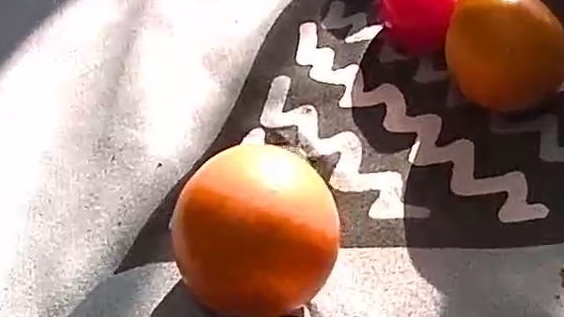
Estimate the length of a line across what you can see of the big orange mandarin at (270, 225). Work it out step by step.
Physical size ≈ 3.6 cm
Edges: (176, 261), (334, 202)
Size in pixels = √((334 - 176)² + (261 - 202)²) = 169 px
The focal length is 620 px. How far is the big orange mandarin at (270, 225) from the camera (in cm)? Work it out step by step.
Distance from the camera = focal length · physical size / size in pixels = 620 · 3.6 / 169 = 13.2 cm
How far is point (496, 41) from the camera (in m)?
0.16
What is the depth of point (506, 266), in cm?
15.0
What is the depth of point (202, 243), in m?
0.13
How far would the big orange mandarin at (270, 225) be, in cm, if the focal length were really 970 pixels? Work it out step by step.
Distance from the camera = focal length · physical size / size in pixels = 970 · 3.6 / 169 = 20.7 cm
